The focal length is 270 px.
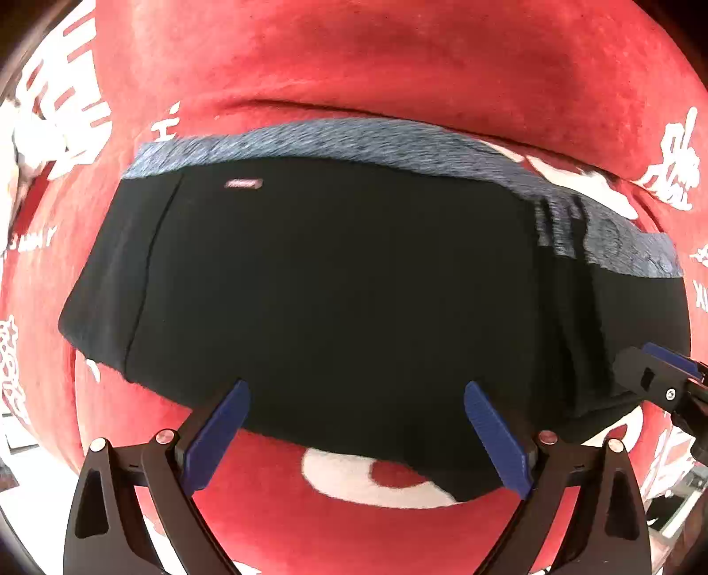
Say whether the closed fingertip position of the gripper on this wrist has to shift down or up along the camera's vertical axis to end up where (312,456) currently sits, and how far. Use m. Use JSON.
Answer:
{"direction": "down", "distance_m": 0.054}

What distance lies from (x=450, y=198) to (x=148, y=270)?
200mm

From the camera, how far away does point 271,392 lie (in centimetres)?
13.3

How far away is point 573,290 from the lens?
0.134m

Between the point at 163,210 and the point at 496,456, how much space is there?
230 millimetres

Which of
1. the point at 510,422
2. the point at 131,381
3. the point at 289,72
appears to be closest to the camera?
the point at 510,422

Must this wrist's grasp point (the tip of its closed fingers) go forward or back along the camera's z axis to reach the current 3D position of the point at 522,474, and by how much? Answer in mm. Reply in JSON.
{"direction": "back", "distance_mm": 75}

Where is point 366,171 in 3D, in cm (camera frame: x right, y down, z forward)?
(0.6, -7.7, 14.9)

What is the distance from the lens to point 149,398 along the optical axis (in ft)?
0.474

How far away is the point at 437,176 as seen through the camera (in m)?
0.150

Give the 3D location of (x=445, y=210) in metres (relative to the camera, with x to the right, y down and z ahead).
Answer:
(0.053, -0.054, 0.150)

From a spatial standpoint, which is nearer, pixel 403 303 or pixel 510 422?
pixel 510 422

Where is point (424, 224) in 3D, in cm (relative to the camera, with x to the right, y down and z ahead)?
(3.9, -4.5, 15.1)

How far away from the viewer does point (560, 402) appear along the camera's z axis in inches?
5.14

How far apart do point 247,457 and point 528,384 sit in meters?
0.176

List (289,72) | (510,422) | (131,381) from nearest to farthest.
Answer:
(510,422), (131,381), (289,72)

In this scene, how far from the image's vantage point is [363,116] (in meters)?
0.192

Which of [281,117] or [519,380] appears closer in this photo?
[519,380]

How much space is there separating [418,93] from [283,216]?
0.152m

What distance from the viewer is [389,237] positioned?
0.150m

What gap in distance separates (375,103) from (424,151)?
0.084 meters

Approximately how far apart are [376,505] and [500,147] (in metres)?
0.286

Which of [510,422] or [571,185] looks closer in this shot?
[510,422]

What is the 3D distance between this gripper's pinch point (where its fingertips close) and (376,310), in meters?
0.035

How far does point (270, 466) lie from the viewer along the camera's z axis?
13.7 cm

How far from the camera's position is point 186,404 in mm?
129

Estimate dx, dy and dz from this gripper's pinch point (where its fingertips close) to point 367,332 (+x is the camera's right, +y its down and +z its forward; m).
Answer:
(0.006, -0.019, 0.011)
